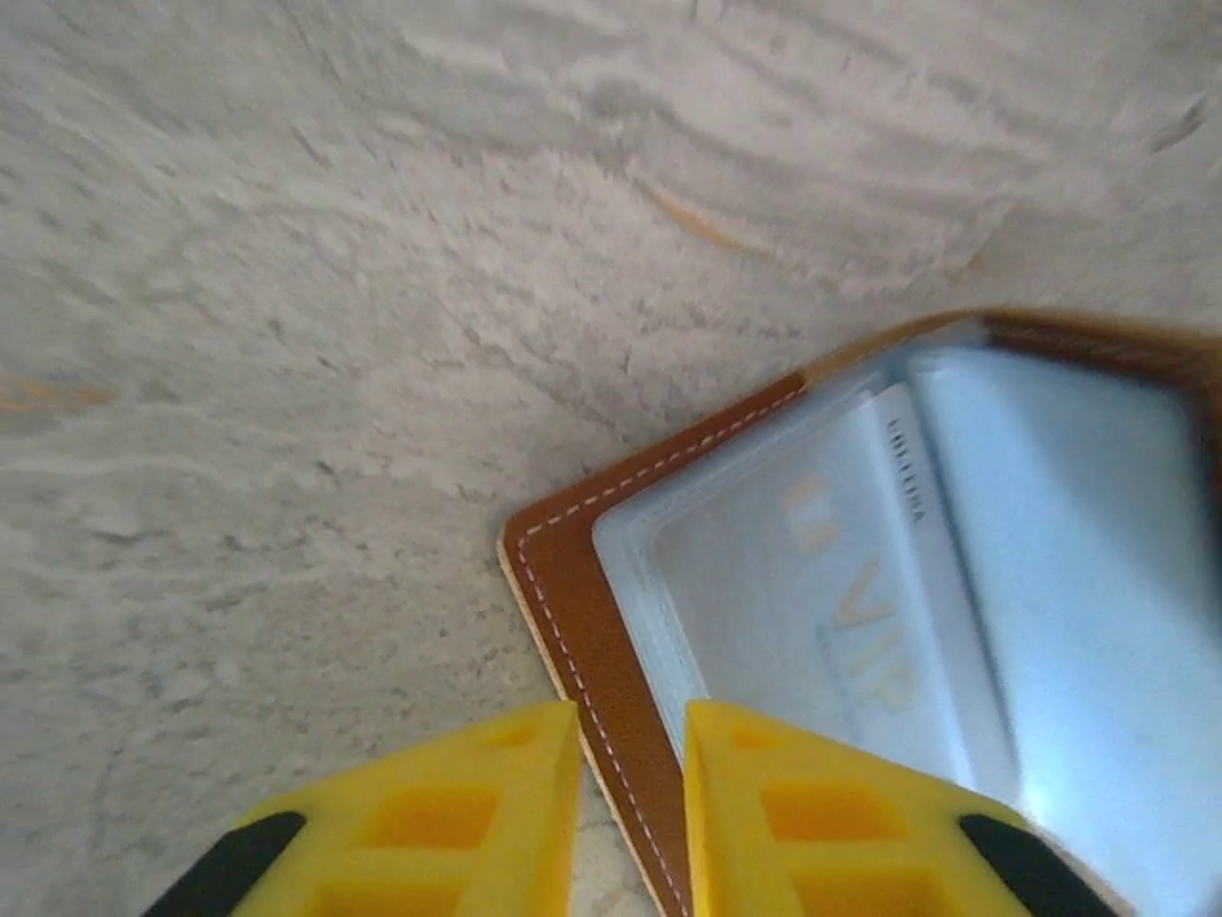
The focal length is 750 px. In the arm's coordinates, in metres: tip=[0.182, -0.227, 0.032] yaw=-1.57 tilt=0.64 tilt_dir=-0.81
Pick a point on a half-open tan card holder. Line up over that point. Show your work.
Half-open tan card holder: at (613, 673)
Where the gripper would land: (575, 700)
Gap right in the image ≈ 0.006 m
Gap up in the image ≈ 0.003 m
Image right, in the arm's axes = (cos(yaw), sin(yaw)) = (cos(-1.57), sin(-1.57)) = (0.001, -1.000)
Image up, in the arm's axes = (-sin(yaw), cos(yaw)) = (1.000, 0.001)
Move = gap right × image right + gap up × image up = 0.006 × (0.001, -1.000) + 0.003 × (1.000, 0.001) = (0.003, -0.006) m
Target = tip + move = (0.182, -0.227) + (0.003, -0.006) = (0.185, -0.233) m
Distance to move = √(0.003² + (-0.006)²) = 0.007 m
Lined up to begin with (within 0.02 m)? 0.007 < 0.02, so yes
